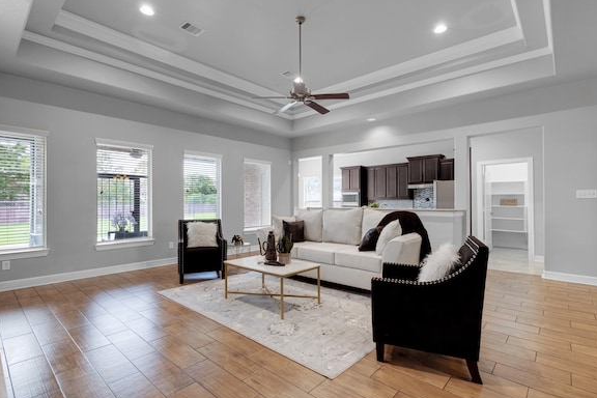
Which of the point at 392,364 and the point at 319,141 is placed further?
the point at 319,141

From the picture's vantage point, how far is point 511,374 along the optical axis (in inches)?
86.1

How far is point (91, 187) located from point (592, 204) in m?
7.33

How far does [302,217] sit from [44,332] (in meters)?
3.53

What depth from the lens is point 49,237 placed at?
439 cm

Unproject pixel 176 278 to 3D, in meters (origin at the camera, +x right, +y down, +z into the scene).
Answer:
(-1.87, 1.21, 4.75)

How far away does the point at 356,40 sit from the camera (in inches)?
161

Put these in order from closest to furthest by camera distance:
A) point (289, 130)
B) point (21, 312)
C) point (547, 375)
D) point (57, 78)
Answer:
point (547, 375), point (21, 312), point (57, 78), point (289, 130)

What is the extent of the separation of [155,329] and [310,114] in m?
5.43

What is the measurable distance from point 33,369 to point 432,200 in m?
8.13

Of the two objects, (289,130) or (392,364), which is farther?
(289,130)

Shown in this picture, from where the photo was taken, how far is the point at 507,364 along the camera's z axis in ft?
7.62

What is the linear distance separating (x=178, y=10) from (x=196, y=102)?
2.23 meters

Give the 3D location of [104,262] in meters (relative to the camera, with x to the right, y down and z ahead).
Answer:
(-3.09, 1.01, 4.91)

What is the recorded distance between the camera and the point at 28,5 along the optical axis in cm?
272

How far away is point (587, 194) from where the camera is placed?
14.4 ft

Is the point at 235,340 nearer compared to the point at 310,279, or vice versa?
the point at 235,340

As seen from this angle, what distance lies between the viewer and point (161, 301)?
3683 mm

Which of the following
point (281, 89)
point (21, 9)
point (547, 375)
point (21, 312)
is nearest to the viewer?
point (547, 375)

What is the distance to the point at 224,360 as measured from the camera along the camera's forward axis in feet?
7.74

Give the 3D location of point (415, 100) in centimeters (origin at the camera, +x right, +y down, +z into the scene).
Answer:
(206, -175, 546)

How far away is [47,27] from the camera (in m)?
3.53

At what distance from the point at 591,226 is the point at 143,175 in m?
6.96
